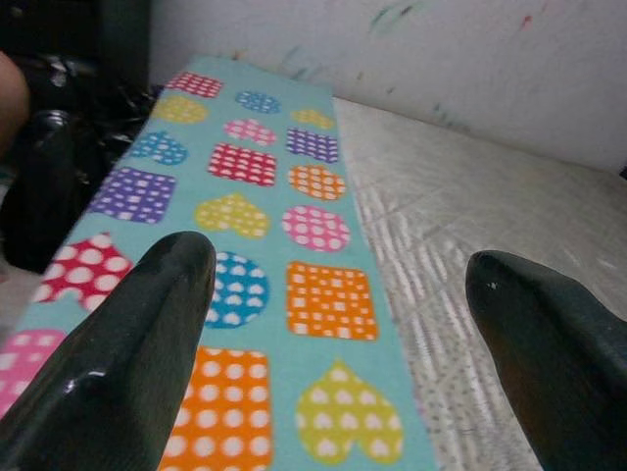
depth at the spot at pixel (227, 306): 53 centimetres
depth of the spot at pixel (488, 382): 56 centimetres
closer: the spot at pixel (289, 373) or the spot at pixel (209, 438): the spot at pixel (209, 438)
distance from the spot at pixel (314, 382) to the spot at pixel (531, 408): 43 centimetres
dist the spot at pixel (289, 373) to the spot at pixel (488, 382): 29 centimetres
